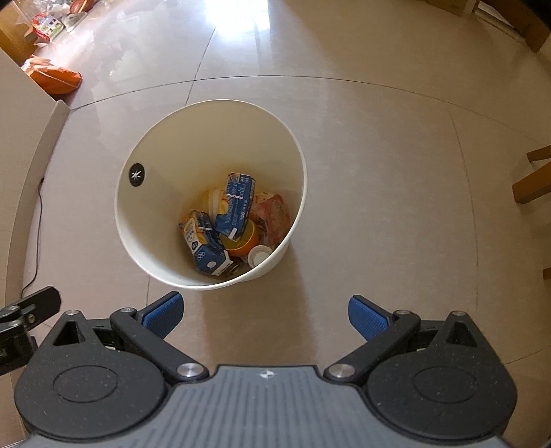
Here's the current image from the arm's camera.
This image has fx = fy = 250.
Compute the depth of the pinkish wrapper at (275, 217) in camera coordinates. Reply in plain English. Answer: The pinkish wrapper at (275, 217) has a depth from the camera of 38.4 centimeters.
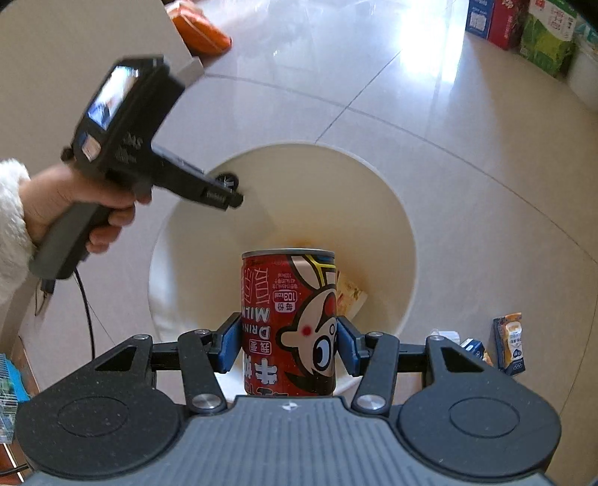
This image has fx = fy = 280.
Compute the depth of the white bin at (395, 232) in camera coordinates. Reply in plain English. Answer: The white bin at (395, 232) has a depth from the camera of 22.5 centimeters.
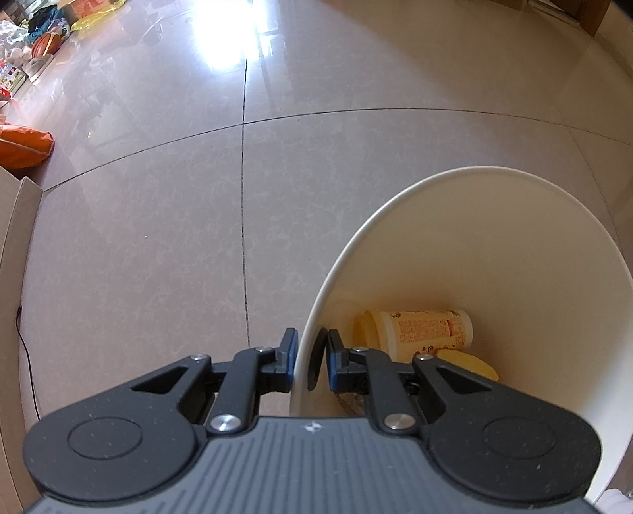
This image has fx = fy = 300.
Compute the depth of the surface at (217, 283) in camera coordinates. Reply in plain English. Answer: The surface at (217, 283) has a depth from the camera of 39.5 centimeters.
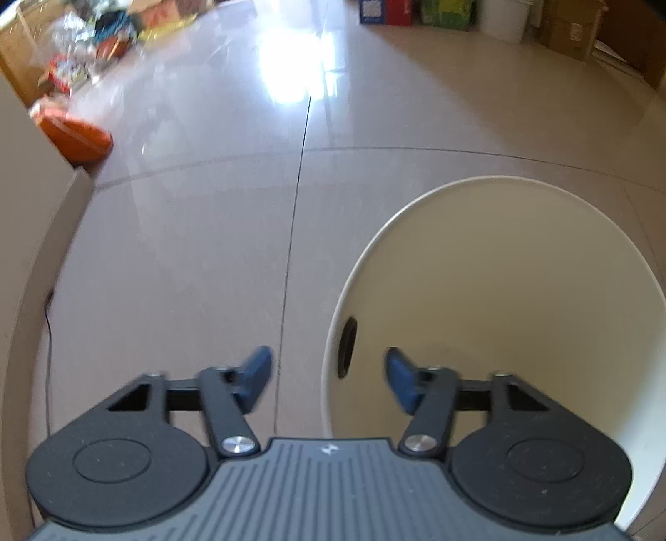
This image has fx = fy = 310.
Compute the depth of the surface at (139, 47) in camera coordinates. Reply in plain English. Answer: The surface at (139, 47) has a depth from the camera of 122.2 centimeters.
